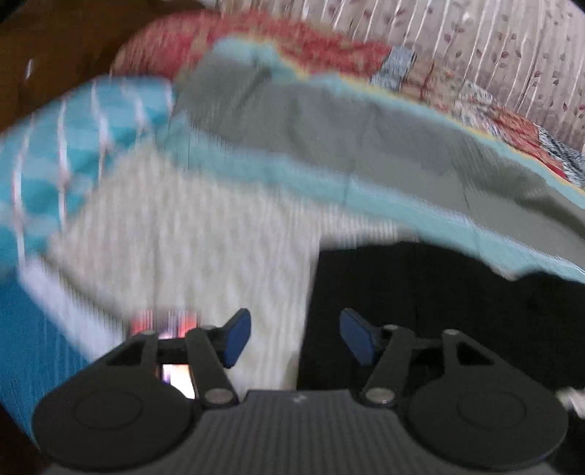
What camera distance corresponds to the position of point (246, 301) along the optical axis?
0.265 meters

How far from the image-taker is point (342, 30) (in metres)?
0.828

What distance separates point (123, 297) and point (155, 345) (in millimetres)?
219

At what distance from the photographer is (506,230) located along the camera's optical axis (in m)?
0.410

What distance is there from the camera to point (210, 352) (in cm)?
8.1

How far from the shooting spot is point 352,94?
507mm

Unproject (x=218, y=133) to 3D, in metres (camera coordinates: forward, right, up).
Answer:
(0.481, -0.161, 0.235)

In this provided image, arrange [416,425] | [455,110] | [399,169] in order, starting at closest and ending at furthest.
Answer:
[416,425], [399,169], [455,110]

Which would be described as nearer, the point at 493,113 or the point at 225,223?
the point at 225,223

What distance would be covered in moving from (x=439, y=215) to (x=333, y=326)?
0.291 m

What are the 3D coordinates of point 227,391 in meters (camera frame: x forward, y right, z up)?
(0.062, -0.019, -0.035)

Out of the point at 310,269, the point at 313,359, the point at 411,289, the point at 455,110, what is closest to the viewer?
the point at 313,359

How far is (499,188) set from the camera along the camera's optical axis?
0.457 meters

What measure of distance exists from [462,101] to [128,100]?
0.915m

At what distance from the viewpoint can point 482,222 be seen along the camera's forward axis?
0.413m

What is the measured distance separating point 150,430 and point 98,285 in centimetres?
29.1

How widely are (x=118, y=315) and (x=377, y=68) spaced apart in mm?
868

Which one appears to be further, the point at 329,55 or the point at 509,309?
the point at 329,55

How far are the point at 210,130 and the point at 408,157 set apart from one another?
1.287 ft

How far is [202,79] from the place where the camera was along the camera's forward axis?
0.481 metres

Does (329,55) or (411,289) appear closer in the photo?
(411,289)

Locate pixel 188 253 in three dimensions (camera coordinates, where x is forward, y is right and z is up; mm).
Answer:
(300, -130, 0)

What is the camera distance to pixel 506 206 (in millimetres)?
454
